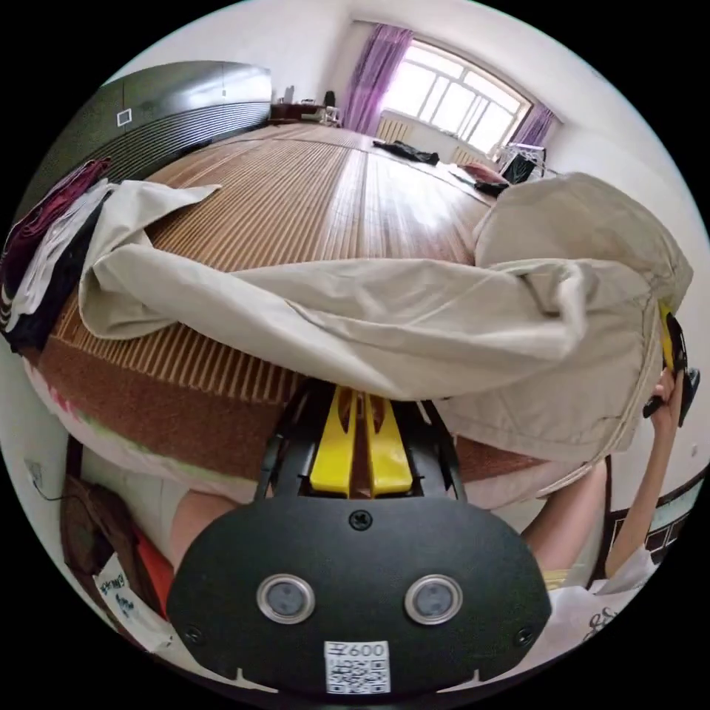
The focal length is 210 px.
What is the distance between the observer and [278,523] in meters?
0.04

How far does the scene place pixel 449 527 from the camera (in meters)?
0.04

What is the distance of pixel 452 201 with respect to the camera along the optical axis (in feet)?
2.12

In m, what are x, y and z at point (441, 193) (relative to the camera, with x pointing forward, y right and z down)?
(0.655, 0.339, -0.696)

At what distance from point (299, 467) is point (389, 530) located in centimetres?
3.8

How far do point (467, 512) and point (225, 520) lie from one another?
7.0 cm

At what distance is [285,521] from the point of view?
0.04 metres

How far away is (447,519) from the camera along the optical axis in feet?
0.15

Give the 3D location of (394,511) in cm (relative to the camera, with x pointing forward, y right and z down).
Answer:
(4.8, 1.0, 4.1)

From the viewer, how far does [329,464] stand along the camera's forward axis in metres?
0.07

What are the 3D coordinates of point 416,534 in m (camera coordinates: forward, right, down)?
(0.042, 0.015, 0.044)

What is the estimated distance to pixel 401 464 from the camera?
0.227 feet

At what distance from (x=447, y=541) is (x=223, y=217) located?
1.682 ft

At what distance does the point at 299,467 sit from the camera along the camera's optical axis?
67mm

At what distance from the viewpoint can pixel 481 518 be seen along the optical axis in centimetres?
4.3
